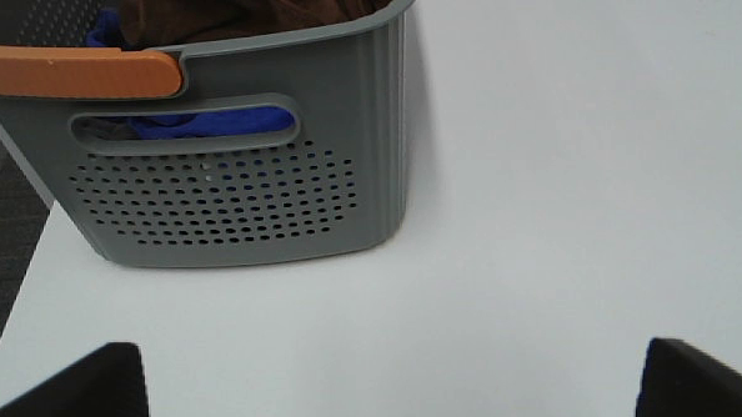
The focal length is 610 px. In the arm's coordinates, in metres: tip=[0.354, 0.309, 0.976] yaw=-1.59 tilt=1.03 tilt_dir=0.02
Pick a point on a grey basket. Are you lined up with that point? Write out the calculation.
Grey basket: pixel (232, 186)
Going straight down, the gripper lands: below the picture
Offset right in the picture ~ -0.103 m
Offset up in the picture ~ 0.197 m
Picture right, in the arm's axes = (cos(yaw), sin(yaw)) = (cos(-1.59), sin(-1.59)) = (-0.019, -1.000)
Picture up, in the arm's axes = (-sin(yaw), cos(yaw)) = (1.000, -0.019)
Move = offset right * picture right + offset up * picture up = -0.103 * (-0.019, -1.000) + 0.197 * (1.000, -0.019) = (0.199, 0.099) m
New position = tip + move = (0.354, 0.309) + (0.199, 0.099) = (0.553, 0.408) m
Distance to move = sqrt(0.199**2 + 0.099**2) = 0.222 m
Lined up (within 0.02 m)? 0.222 >= 0.02, so no
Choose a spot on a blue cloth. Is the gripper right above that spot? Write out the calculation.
Blue cloth: pixel (232, 116)
Going straight down, the gripper lands: below the picture
Offset right in the picture ~ -0.091 m
Offset up in the picture ~ 0.202 m
Picture right, in the arm's axes = (cos(yaw), sin(yaw)) = (cos(-1.59), sin(-1.59)) = (-0.019, -1.000)
Picture up, in the arm's axes = (-sin(yaw), cos(yaw)) = (1.000, -0.019)
Move = offset right * picture right + offset up * picture up = -0.091 * (-0.019, -1.000) + 0.202 * (1.000, -0.019) = (0.204, 0.087) m
New position = tip + move = (0.354, 0.309) + (0.204, 0.087) = (0.558, 0.396) m
Distance to move = sqrt(0.204**2 + 0.087**2) = 0.222 m
Lined up (within 0.02 m)? 0.222 >= 0.02, so no
